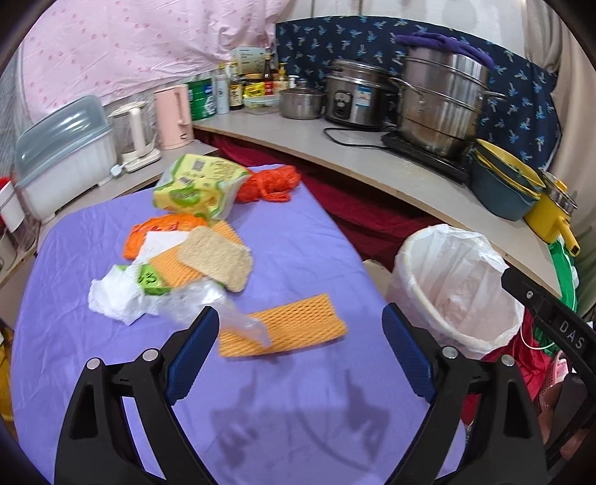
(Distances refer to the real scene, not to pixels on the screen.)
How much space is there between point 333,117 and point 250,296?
73.1 centimetres

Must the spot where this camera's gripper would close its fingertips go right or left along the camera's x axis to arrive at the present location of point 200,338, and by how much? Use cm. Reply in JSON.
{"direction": "left", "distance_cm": 4.2}

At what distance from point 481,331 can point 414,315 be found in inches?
8.87

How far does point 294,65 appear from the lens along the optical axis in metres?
0.995

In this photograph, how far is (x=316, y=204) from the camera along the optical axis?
442mm

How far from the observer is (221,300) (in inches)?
8.65

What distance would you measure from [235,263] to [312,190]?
42.6 centimetres

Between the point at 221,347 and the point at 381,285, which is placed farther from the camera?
the point at 381,285

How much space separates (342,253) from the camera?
0.351 metres

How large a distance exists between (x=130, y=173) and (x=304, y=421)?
31.77 inches

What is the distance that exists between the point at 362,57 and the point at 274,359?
3.704 feet

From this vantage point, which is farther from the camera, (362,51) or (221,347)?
(362,51)

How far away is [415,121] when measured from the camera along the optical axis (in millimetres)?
511

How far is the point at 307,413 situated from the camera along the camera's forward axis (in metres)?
0.183

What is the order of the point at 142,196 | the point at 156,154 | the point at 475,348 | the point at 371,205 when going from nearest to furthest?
1. the point at 475,348
2. the point at 142,196
3. the point at 371,205
4. the point at 156,154

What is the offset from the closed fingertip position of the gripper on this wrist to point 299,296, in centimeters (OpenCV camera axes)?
(0.1, 3.4, 15.9)

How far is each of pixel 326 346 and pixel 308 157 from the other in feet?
1.458

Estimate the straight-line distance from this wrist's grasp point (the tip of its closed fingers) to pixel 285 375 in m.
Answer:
0.134

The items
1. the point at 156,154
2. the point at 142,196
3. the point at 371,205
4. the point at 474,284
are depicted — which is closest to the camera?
the point at 474,284

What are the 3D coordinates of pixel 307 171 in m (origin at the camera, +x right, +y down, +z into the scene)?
(0.025, -0.209, 0.659)

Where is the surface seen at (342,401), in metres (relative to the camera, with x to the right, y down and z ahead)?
(0.045, 0.165, 0.193)

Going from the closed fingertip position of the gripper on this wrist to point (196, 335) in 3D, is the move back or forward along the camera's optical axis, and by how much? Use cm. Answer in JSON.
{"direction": "back", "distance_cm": 4.7}

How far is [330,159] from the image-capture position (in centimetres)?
52.4

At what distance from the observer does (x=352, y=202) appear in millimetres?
605

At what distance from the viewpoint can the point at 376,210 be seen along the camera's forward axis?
0.571 meters

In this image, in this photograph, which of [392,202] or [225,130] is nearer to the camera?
[392,202]

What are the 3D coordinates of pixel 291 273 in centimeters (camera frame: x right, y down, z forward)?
(-1.0, 4.3, 31.5)
